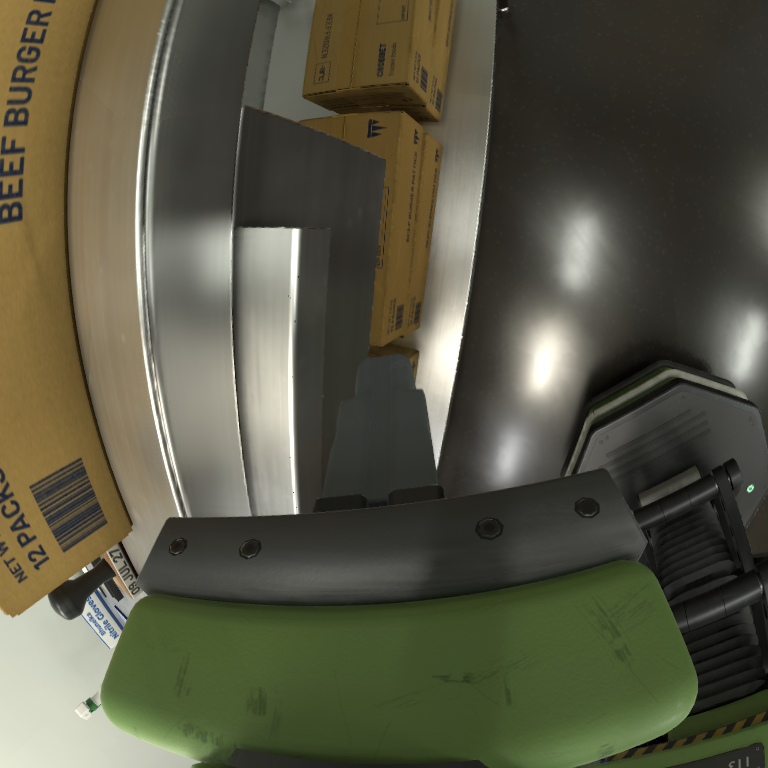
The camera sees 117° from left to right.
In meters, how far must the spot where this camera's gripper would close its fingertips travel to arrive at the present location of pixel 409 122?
0.56

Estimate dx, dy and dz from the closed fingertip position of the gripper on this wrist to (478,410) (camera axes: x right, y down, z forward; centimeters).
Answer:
(26.4, 7.4, 88.1)

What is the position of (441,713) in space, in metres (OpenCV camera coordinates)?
(0.007, 0.040, 0.033)

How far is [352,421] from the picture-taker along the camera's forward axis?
0.360ft

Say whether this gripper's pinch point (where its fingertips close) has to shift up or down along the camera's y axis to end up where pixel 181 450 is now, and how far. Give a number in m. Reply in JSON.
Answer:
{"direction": "down", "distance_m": 0.026}

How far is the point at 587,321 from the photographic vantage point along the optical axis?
2.718ft

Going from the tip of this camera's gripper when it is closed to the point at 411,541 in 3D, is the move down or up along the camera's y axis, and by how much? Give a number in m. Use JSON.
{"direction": "down", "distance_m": 0.026}

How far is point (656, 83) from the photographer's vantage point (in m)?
0.53

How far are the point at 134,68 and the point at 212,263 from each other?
0.270 ft

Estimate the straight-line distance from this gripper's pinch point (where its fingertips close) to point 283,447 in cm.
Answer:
5.8

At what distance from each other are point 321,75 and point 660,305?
892 millimetres

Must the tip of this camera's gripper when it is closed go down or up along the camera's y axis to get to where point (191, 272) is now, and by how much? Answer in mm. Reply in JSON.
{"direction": "up", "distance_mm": 41}

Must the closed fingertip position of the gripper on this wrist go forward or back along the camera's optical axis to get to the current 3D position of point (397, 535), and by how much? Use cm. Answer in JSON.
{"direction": "back", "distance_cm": 9.3}

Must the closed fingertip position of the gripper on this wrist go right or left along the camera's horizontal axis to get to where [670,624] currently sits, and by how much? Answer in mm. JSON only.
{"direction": "right", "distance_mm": 37}

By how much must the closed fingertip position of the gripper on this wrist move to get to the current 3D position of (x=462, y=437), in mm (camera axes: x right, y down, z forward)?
(229, 157, 930)

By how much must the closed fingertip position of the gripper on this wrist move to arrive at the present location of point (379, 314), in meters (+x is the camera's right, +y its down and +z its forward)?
(-0.010, -0.116, 0.461)

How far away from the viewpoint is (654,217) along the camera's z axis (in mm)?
667

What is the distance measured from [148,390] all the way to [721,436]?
0.90 metres

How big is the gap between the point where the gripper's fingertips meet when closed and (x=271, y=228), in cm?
7.9

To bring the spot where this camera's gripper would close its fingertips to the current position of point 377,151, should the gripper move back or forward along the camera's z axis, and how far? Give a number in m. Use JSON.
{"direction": "forward", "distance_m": 0.363}
